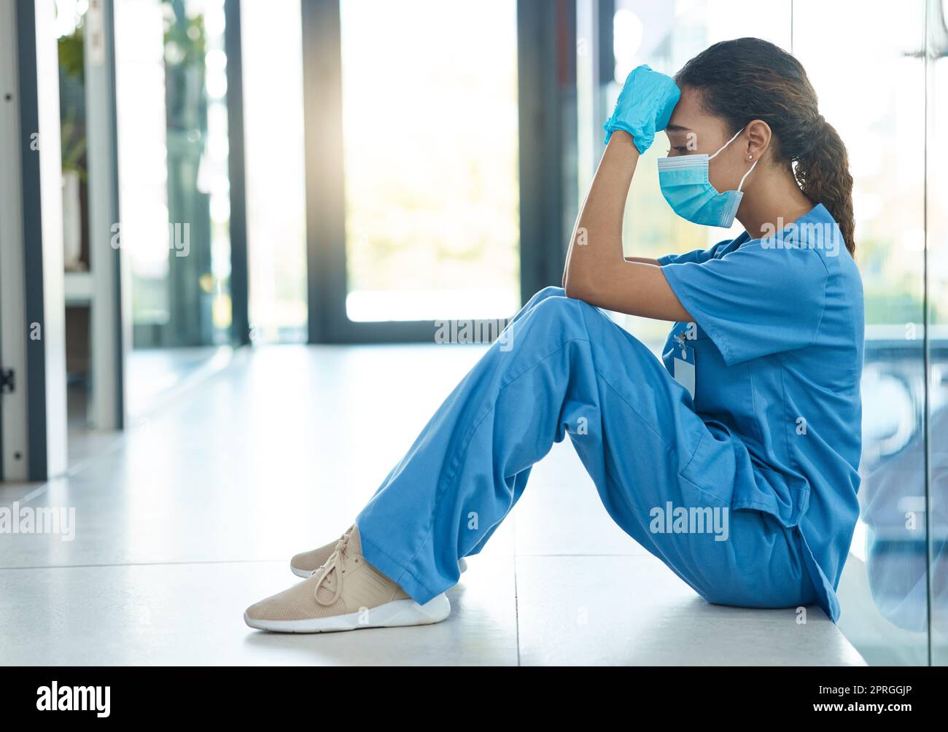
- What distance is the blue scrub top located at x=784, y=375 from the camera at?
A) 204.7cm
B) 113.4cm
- A)
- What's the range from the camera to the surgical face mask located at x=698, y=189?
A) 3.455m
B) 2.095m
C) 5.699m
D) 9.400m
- B)
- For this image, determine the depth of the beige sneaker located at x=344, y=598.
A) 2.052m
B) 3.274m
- A)
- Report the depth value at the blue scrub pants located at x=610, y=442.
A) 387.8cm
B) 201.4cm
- B)
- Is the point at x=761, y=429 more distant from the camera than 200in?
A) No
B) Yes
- A)
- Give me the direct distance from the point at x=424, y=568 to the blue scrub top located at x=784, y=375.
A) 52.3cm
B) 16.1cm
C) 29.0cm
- A)
